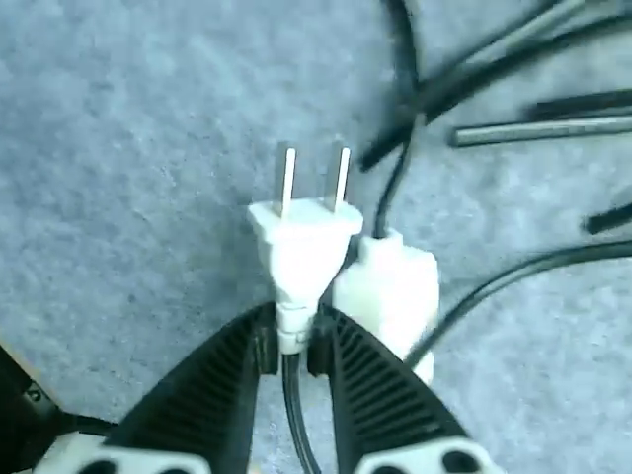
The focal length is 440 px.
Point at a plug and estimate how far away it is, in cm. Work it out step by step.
Position in the image: (303, 234)
Edges: (260, 257), (350, 239)
Size in pixels = sqrt((350 - 260)**2 + (257 - 239)**2) = 92 px
True size ~ 2.2 cm
Distance from the camera = focal length * true size / size in pixels = 440 * 2.2 / 92 = 10.5 cm
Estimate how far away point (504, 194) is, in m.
0.12
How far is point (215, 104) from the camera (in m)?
0.12
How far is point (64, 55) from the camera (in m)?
0.11
